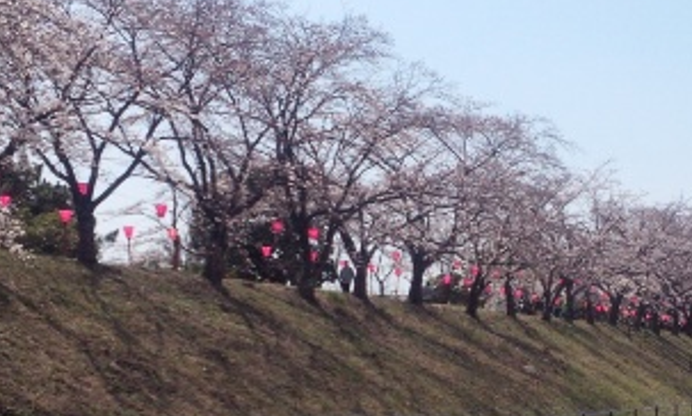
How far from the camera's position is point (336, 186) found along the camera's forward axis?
134 feet

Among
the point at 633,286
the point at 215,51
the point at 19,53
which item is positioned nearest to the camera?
the point at 19,53

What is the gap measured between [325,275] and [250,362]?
3137 cm

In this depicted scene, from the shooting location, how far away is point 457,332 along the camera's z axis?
142 feet

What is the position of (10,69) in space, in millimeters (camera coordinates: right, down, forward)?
(-5566, -2294, 21223)

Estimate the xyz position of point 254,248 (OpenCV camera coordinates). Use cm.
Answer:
(-310, 136, 4415)

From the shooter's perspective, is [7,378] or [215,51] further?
[215,51]

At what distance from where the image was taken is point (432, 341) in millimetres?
39688

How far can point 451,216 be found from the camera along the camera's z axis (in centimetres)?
4946

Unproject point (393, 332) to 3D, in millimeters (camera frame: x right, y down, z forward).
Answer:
(1380, 3627, 38349)

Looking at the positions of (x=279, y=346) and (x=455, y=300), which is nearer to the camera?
(x=279, y=346)

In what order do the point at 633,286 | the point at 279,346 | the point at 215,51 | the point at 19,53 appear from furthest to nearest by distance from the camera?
1. the point at 633,286
2. the point at 215,51
3. the point at 279,346
4. the point at 19,53

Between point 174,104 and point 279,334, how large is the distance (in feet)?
20.8

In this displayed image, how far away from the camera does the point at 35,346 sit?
22.2m

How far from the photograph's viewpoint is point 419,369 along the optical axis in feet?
116

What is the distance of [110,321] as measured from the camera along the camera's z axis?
2563 centimetres

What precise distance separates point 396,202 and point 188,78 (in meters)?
11.0

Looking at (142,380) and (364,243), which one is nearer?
(142,380)

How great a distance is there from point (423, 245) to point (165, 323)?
65.8 ft

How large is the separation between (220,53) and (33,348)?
15545 mm

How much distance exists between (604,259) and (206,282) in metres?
36.1

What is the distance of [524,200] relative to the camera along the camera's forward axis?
48993mm

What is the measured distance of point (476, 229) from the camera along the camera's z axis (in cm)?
4794
